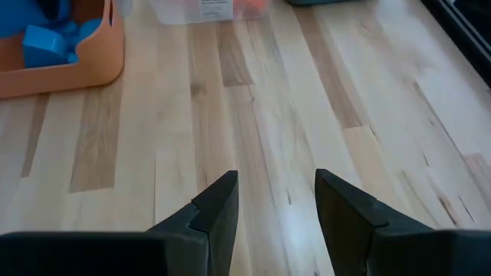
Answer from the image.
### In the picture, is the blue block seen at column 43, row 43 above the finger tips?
Yes.

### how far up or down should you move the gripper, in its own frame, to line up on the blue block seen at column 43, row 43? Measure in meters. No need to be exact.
The up/down offset of the blue block seen at column 43, row 43 from the tool axis, in the gripper's frame, is 0.06m up.

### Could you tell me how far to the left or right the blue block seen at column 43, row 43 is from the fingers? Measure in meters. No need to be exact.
0.24m to the left to line up with the blue block seen at column 43, row 43.

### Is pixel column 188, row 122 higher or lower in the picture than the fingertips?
In the picture, pixel column 188, row 122 appears higher than the fingertips.

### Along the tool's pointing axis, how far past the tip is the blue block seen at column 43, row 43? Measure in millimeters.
197mm.

